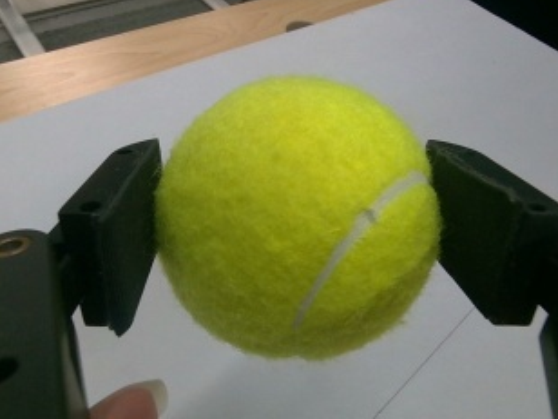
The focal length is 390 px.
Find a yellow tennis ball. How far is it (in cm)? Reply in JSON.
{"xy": [294, 216], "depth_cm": 7.8}
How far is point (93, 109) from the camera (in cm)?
30.6
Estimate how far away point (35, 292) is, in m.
0.062
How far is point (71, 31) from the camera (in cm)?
152.4
